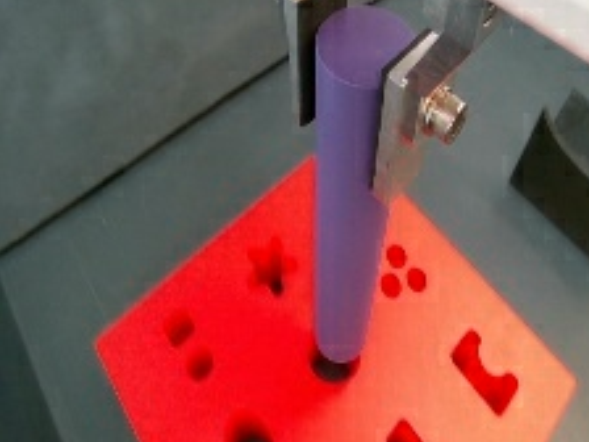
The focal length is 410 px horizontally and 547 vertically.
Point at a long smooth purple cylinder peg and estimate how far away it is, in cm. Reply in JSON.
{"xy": [353, 48], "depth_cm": 13.3}
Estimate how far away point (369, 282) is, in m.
0.20
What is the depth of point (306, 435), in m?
0.25
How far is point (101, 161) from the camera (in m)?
0.38
